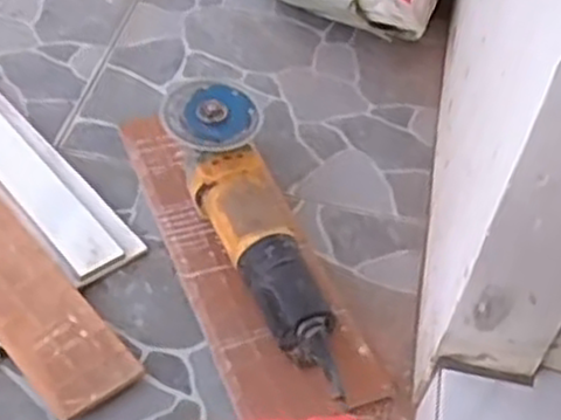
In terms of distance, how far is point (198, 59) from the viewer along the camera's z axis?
1.025m

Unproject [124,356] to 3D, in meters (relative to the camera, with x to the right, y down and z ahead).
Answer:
(-0.130, 0.122, 0.709)

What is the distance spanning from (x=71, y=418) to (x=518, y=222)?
0.375 metres

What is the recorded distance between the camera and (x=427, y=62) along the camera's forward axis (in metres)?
1.061

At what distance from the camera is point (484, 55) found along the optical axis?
0.749 m

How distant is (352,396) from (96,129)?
1.364ft

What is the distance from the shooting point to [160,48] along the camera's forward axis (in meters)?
1.042

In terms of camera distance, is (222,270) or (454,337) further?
(222,270)

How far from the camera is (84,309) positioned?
74.1 centimetres

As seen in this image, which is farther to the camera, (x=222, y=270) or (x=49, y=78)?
(x=49, y=78)

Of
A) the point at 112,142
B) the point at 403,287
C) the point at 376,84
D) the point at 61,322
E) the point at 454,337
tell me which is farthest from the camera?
the point at 376,84

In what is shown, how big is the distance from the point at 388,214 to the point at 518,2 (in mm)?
284

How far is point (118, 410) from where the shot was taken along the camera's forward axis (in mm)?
693

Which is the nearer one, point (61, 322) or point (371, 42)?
point (61, 322)

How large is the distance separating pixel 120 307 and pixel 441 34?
56.3 cm

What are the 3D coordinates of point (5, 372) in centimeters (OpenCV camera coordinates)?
(-22.9, 13.5, 70.5)

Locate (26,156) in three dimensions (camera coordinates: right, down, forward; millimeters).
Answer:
(-259, -55, 864)

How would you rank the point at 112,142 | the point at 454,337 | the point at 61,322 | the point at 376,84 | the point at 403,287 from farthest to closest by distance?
1. the point at 376,84
2. the point at 112,142
3. the point at 403,287
4. the point at 61,322
5. the point at 454,337

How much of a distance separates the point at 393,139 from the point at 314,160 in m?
0.092

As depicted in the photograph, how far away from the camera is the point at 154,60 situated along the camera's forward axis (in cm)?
102.0

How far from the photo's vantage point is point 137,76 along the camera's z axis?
3.269 feet

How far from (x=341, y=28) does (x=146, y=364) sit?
524 millimetres

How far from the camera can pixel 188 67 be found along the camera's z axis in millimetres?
1015
